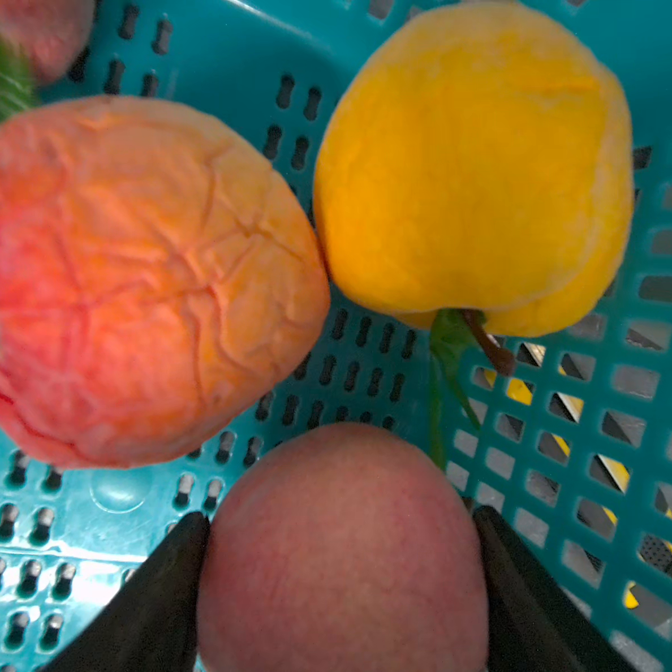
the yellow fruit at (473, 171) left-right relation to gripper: right
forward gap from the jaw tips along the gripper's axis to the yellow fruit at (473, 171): 9mm
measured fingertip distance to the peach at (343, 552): 28mm
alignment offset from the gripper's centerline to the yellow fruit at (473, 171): 23mm to the right; 81mm up
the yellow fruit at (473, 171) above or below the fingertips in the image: above
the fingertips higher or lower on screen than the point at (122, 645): higher
